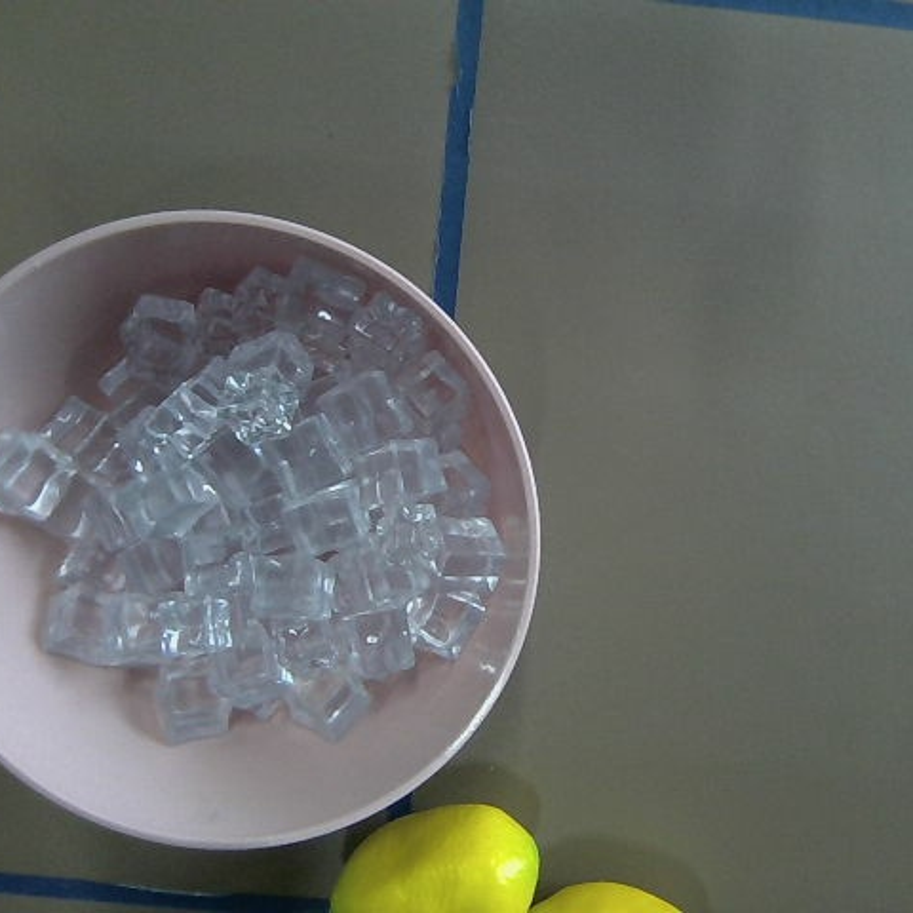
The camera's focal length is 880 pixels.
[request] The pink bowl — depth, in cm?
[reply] ~31 cm
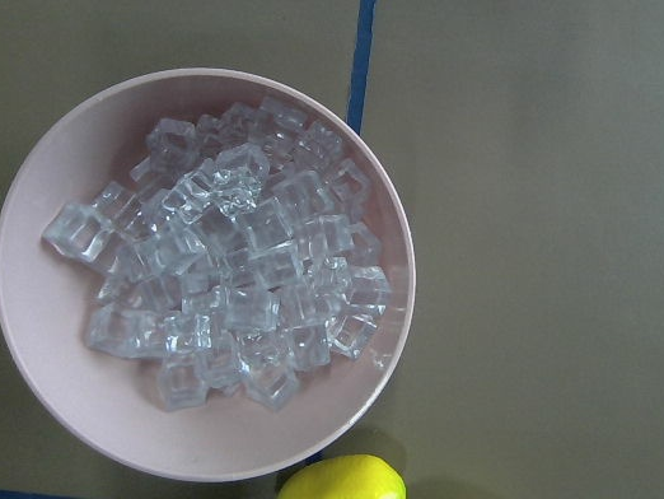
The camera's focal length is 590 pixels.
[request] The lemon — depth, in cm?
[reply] ~36 cm
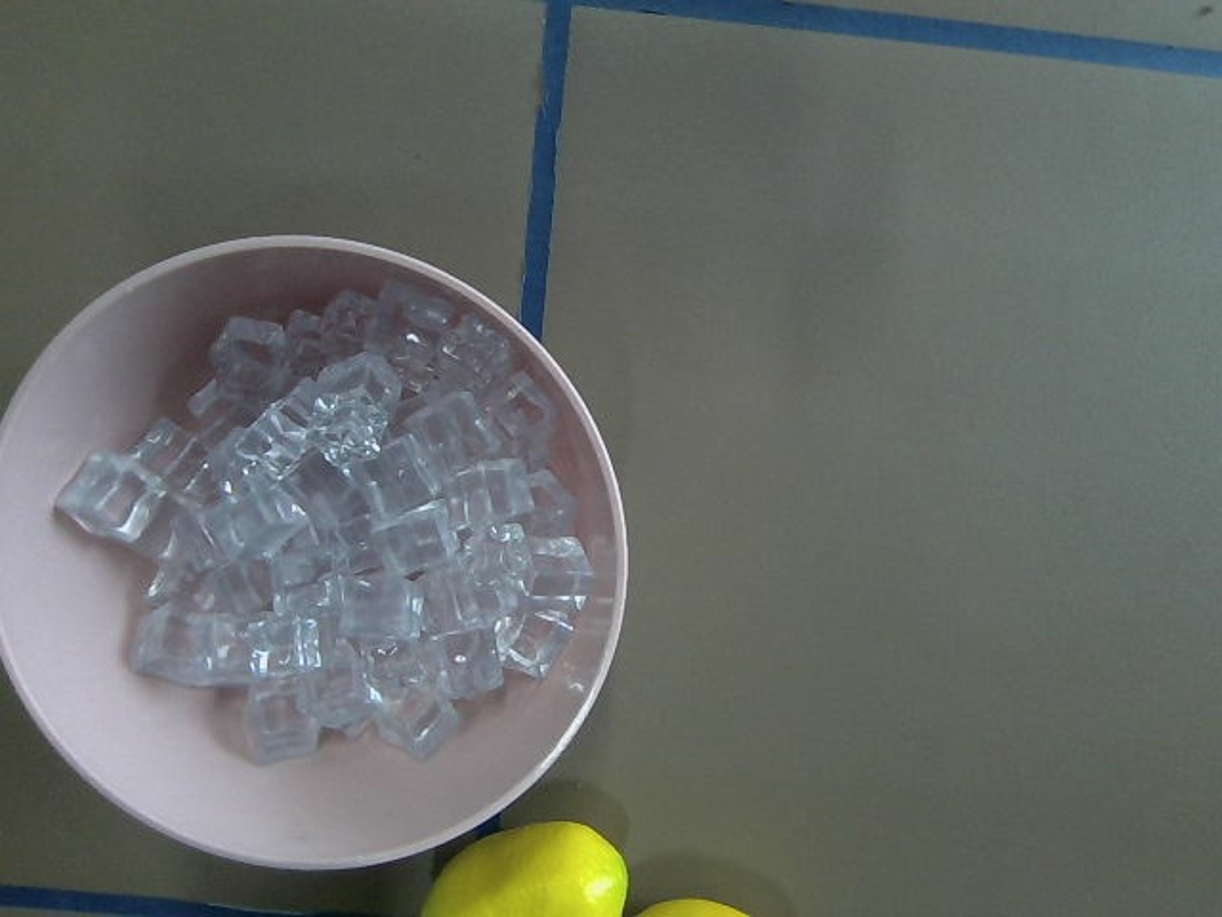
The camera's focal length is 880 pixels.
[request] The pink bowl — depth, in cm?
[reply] ~31 cm
